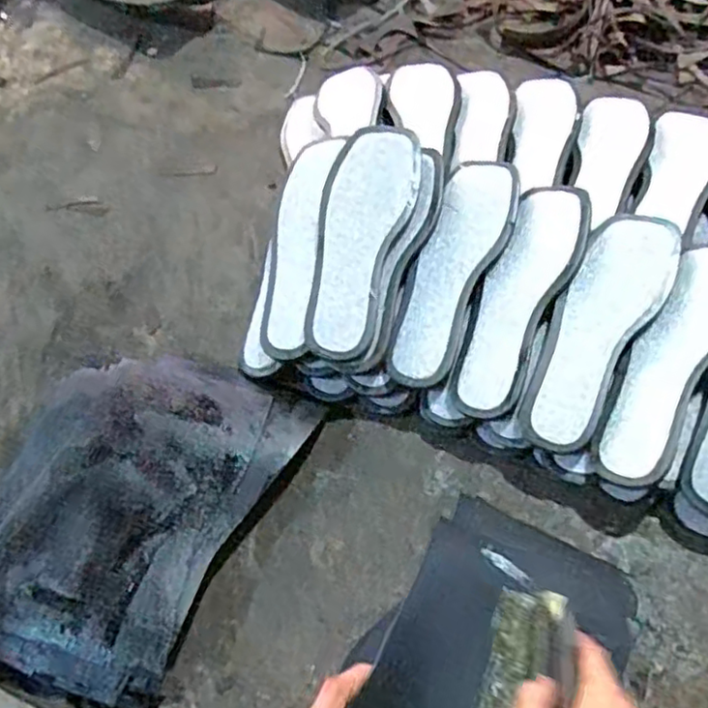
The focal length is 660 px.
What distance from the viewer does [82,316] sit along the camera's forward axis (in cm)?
71.9

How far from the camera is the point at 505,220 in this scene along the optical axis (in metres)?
0.641

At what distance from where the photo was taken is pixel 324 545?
587mm

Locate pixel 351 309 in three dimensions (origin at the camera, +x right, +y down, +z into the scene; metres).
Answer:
(-0.002, -0.041, 0.607)

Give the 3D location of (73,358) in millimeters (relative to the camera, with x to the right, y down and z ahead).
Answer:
(-297, 5, 700)

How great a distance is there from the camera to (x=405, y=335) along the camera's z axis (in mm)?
620

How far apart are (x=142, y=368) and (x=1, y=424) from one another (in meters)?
0.162

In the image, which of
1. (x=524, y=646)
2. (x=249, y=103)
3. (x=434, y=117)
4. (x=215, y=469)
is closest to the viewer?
(x=524, y=646)

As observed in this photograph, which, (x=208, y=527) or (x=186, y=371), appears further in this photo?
(x=186, y=371)

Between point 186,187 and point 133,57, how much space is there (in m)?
0.275

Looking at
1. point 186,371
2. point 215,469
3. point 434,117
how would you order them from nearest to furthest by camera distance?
point 215,469
point 186,371
point 434,117

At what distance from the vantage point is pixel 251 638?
0.552m

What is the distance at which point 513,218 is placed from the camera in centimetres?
64.1

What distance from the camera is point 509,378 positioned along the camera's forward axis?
589mm

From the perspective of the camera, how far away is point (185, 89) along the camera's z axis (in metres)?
0.901

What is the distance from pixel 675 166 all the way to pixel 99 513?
25.85 inches

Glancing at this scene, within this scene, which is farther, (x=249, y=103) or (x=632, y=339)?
(x=249, y=103)

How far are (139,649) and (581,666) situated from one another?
1.071 feet

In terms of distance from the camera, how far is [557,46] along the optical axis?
0.894m

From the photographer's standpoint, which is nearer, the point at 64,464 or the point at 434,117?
the point at 64,464

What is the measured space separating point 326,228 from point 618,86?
50.4 centimetres

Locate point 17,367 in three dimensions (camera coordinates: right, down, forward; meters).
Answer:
(-0.352, 0.014, 0.692)

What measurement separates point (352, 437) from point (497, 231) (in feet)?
0.797
